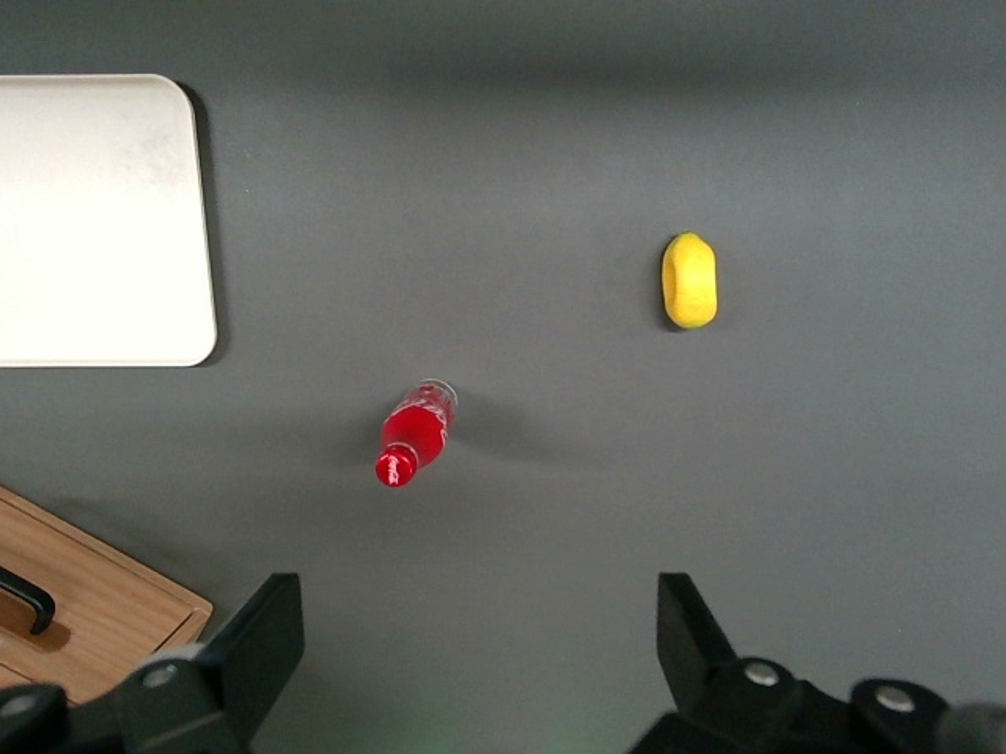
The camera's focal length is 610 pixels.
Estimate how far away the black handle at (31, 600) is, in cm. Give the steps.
Real size ~ 5.3 cm
Endpoints: (13, 574), (48, 624)
Size in the image = sqrt((48 - 13)**2 + (624 - 574)**2) = 61 px
Distance = focal length * real size / size in the image = 610 * 5.3 / 61 = 53.0 cm
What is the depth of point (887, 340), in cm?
58.9
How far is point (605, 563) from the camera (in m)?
0.64
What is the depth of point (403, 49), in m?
0.54
